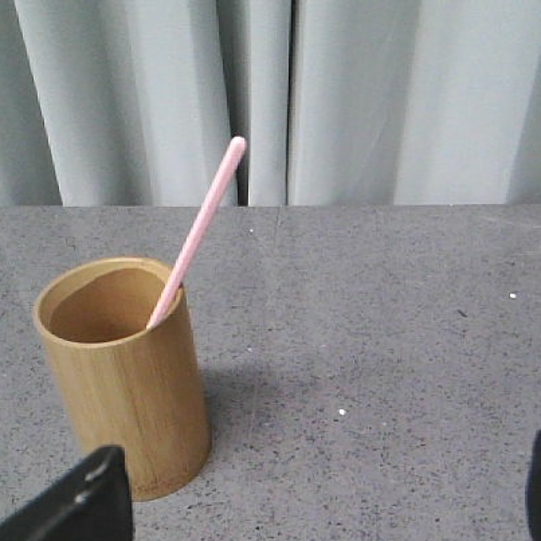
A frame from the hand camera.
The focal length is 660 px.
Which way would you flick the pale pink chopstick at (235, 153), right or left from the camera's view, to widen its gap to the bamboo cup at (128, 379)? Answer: right
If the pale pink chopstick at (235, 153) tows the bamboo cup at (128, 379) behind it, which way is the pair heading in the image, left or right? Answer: right
